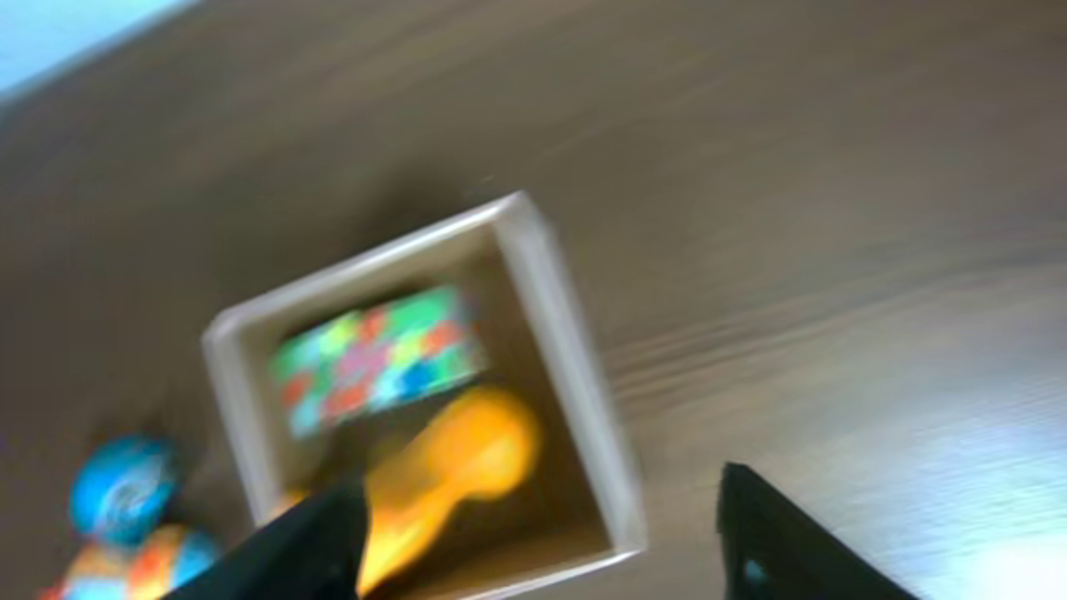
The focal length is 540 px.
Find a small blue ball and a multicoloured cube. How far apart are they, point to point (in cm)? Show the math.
Small blue ball: pixel (127, 482), depth: about 37.4 cm
Multicoloured cube: pixel (394, 352), depth: about 33.2 cm
Gap across the image: about 22.0 cm
Depth gap = 37.4 - 33.2 = 4.2 cm
Straight-line distance = sqrt(gap across the image^2 + depth gap^2) = sqrt(22.0^2 + 4.2^2) = 22.4 cm
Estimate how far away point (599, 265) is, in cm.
37.0
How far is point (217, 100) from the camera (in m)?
0.437
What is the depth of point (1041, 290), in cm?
32.0
